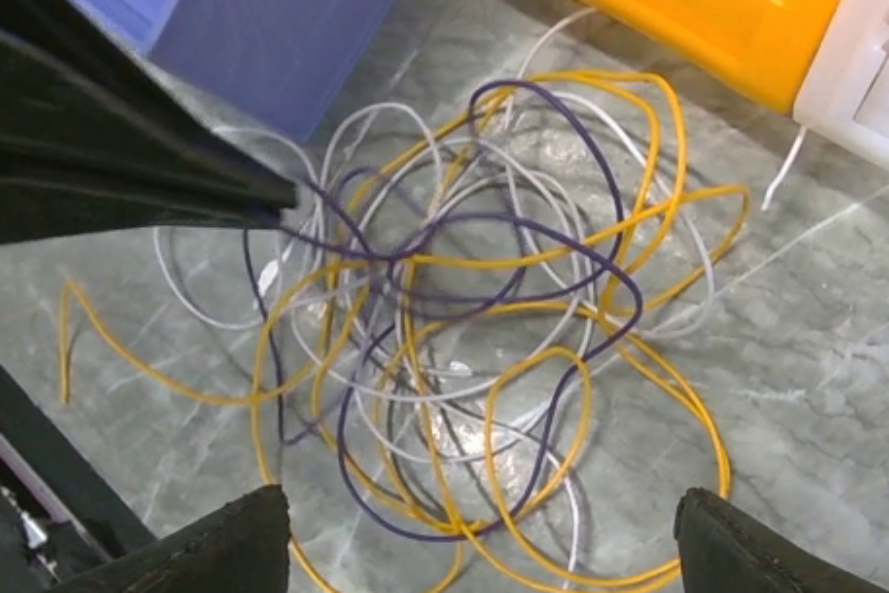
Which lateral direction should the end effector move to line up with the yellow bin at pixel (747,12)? right
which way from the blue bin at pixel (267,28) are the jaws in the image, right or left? right
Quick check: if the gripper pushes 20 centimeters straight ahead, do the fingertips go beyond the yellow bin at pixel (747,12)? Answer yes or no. Yes.
